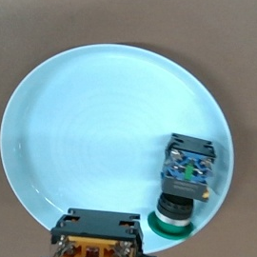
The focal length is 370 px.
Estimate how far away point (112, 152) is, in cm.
30.6
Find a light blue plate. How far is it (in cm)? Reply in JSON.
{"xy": [89, 134], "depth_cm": 30.3}
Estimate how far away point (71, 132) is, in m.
0.304
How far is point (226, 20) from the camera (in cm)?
25.5
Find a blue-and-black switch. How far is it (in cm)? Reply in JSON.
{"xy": [185, 176], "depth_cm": 27.5}
